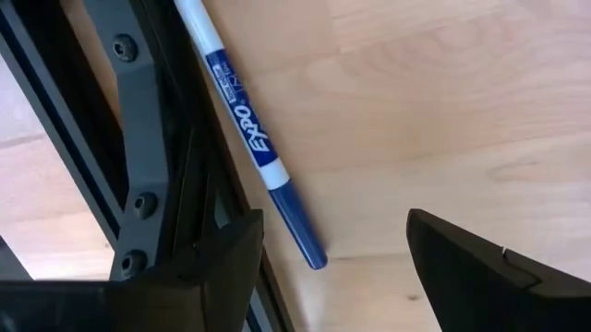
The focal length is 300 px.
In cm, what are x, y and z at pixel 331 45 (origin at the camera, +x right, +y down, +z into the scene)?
(1.2, -4.6, 11.0)

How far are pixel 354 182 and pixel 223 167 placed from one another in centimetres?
5.8

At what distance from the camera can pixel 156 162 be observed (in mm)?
107

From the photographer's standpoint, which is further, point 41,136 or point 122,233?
point 41,136

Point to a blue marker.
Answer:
(249,129)

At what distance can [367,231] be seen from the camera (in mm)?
137

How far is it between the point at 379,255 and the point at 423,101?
73 millimetres

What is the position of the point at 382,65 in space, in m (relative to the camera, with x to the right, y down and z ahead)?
(0.031, -0.038, 0.110)

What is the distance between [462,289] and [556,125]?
7.8cm

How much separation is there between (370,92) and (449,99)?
1.12 inches

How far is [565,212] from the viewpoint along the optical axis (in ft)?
0.38

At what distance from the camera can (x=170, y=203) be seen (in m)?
0.10

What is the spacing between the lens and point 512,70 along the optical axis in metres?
0.10

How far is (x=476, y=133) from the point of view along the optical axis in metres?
0.11

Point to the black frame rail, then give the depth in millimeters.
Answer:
(138, 138), 110 millimeters

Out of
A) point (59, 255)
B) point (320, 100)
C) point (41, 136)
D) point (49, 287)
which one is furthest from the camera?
point (59, 255)

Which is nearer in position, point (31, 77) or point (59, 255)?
point (31, 77)

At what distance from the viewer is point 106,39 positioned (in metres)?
0.11

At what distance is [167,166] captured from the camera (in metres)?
0.11
